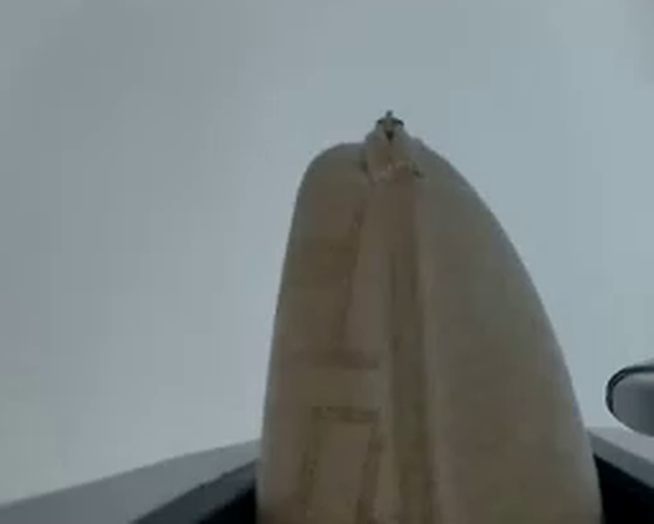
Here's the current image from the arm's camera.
Relative to the spot at (106, 279), the spot at (494, 37) is further back by 0.194 m.
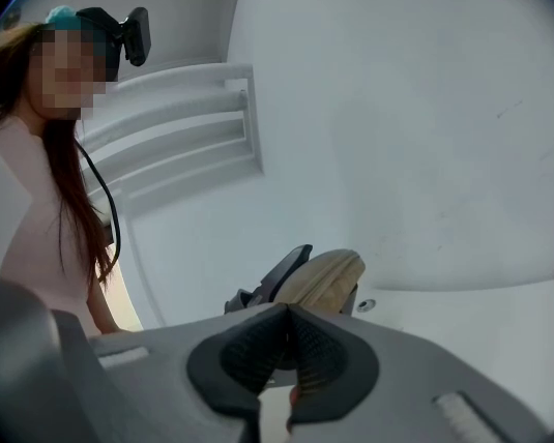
Relative to the spot at (374, 111), the spot at (297, 181) is further back by 0.438 m.
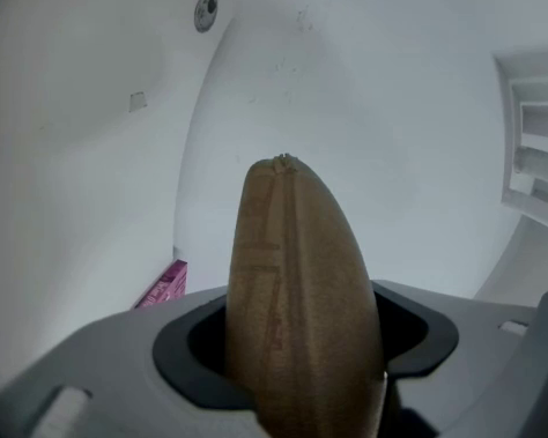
Relative to the spot at (449, 199), the spot at (451, 261) is further back by 0.128 m.
